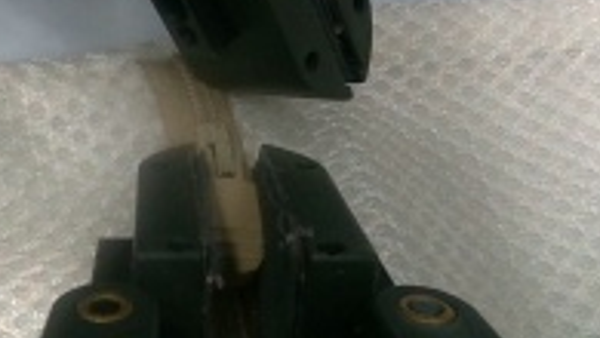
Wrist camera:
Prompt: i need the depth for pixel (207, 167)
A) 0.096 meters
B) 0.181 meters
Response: A)

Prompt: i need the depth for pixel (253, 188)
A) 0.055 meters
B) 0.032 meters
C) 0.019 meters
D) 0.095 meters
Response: D)

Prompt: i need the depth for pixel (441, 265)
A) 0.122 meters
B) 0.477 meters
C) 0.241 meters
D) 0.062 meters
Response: A)

